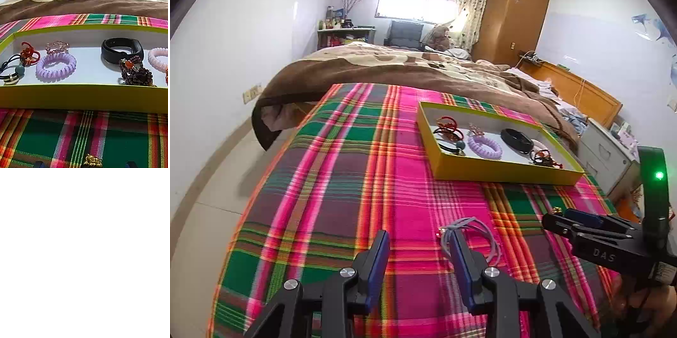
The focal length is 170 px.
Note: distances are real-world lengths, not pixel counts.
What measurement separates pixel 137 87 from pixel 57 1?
0.76 metres

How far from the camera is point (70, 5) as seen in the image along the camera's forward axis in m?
0.74

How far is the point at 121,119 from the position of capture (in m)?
0.15

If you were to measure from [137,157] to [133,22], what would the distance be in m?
0.32

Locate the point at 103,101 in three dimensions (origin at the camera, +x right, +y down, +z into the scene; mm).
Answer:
(17, 16, 151)

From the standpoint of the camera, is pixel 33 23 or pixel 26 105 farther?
pixel 33 23

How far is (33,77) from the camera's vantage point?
212 millimetres

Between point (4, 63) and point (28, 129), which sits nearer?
point (28, 129)

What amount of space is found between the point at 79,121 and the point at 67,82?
58mm

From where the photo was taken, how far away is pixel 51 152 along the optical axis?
0.13 meters

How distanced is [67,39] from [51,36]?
0.088 ft

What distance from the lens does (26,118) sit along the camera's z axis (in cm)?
16.3

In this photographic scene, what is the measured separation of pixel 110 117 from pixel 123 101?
2.0 centimetres

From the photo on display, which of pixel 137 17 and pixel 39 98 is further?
pixel 137 17

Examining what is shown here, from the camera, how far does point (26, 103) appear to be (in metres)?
0.17

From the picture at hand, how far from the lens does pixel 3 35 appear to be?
14.85 inches

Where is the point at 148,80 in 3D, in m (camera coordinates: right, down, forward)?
(0.062, -0.005, 0.160)

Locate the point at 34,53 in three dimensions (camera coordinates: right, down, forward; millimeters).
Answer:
(-78, -51, 267)

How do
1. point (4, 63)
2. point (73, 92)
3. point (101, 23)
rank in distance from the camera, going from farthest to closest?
point (101, 23) > point (4, 63) > point (73, 92)

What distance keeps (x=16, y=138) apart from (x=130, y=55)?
0.16m

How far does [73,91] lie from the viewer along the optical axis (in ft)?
0.48

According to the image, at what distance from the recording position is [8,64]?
253 millimetres

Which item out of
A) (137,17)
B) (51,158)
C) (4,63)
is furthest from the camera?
(137,17)
